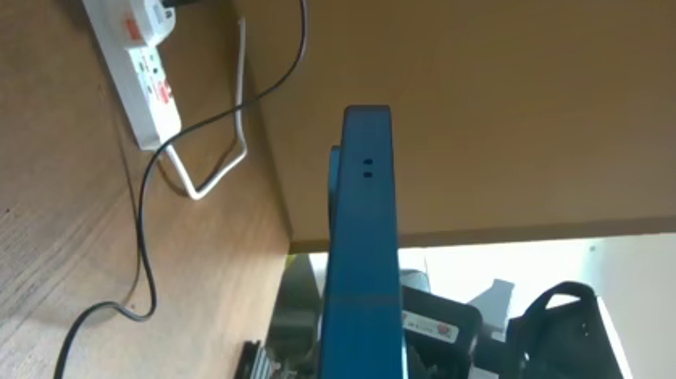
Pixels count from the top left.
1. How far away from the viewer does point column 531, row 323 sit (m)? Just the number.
0.303
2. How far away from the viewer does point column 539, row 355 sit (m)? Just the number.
0.289
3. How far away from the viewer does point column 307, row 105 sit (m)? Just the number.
0.920
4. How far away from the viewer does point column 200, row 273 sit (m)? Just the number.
0.631
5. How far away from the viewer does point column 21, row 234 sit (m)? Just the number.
0.368
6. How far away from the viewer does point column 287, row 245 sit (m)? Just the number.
1.017
